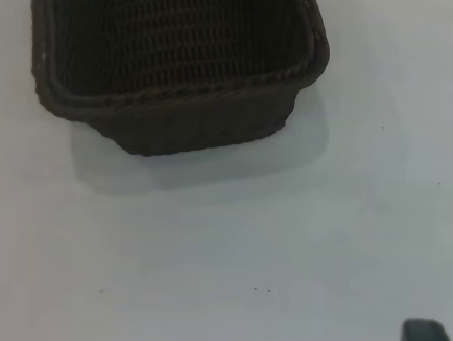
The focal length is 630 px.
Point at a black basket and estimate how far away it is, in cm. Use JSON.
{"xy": [177, 50], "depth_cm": 54.8}
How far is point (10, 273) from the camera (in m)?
0.453
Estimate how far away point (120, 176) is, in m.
0.498
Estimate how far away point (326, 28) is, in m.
0.591
